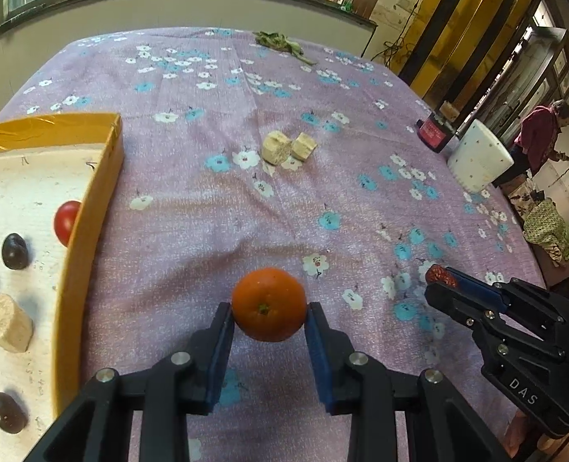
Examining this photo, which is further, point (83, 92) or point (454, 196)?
point (454, 196)

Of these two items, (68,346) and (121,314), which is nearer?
(68,346)

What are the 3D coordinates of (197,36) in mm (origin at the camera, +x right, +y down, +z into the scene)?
(-175, -416, 405)

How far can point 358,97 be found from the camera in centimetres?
40.6

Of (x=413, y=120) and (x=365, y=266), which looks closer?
(x=365, y=266)

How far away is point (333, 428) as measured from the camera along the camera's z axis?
126 mm

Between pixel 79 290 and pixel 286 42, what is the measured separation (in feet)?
1.876

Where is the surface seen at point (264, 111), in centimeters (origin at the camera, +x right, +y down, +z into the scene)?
(-2.2, -14.2, 27.9)

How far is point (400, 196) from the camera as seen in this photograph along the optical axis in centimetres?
27.4

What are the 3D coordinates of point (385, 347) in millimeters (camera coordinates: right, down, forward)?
(77, 86, 168)

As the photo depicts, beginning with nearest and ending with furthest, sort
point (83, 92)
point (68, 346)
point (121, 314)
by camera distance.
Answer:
point (68, 346), point (121, 314), point (83, 92)

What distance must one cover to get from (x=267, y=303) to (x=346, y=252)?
115mm

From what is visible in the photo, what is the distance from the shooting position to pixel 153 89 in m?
0.260

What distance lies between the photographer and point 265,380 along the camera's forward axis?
13.4 cm

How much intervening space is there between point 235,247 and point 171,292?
0.055 metres

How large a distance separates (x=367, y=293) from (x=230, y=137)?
7.43 inches

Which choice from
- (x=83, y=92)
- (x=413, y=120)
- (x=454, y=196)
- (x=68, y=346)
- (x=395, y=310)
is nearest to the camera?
(x=68, y=346)

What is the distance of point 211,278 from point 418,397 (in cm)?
13.6

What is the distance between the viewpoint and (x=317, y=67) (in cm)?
44.3

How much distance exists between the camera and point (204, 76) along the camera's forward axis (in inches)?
11.98

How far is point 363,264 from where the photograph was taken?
20.3 centimetres

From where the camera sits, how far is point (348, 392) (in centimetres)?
6.5

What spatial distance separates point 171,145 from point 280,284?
0.590 feet
